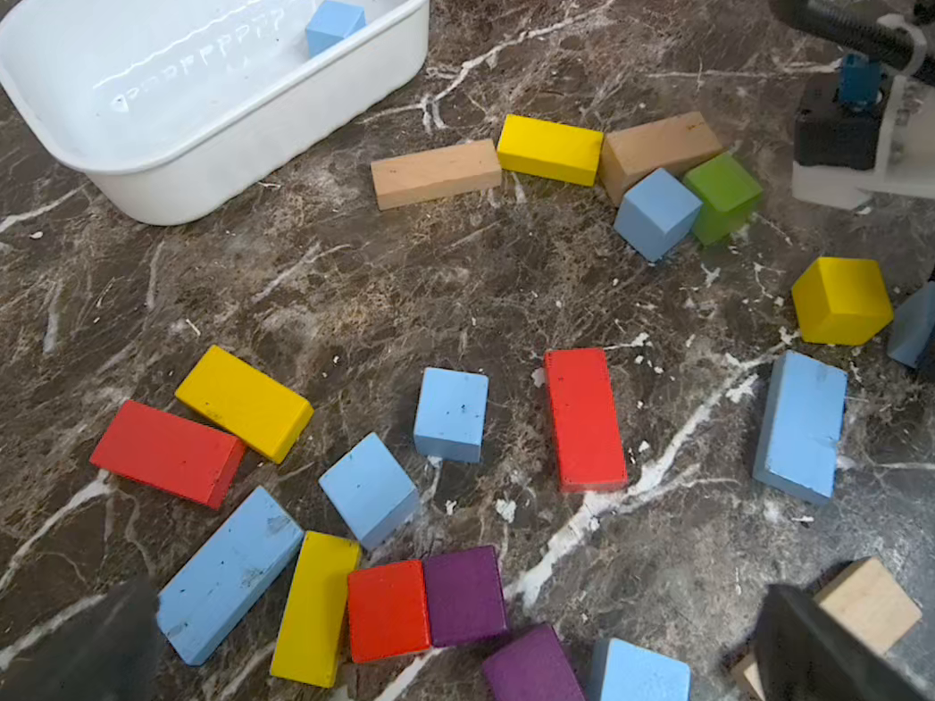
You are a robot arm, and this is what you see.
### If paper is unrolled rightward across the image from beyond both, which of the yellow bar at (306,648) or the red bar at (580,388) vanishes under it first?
the yellow bar

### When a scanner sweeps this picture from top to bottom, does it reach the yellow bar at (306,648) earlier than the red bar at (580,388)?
no

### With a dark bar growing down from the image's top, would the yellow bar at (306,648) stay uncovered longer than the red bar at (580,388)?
yes

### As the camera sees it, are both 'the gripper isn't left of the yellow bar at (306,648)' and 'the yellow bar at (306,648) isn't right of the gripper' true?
yes

